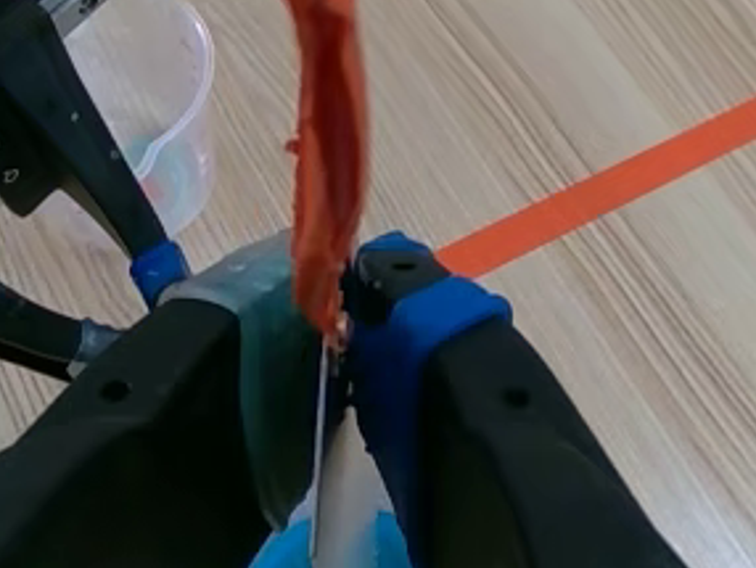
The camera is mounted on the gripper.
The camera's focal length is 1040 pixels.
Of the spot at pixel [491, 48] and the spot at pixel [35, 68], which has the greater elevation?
The spot at pixel [35, 68].
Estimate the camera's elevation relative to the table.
41.6 centimeters.
